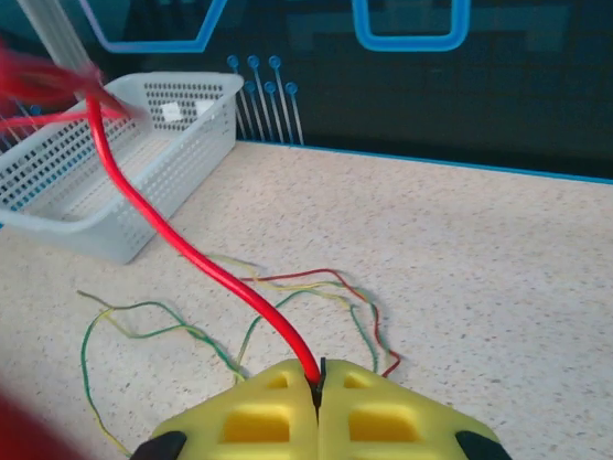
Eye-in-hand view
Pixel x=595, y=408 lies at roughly 32 cm from the camera.
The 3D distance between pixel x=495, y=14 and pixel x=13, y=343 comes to 63 cm.
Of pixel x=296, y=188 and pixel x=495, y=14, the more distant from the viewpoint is pixel x=296, y=188.
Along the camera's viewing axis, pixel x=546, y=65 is 46 cm out.
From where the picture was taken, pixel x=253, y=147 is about 69 cm away.
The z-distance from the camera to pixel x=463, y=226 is 48 cm.
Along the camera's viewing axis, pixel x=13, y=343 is 48 cm out.
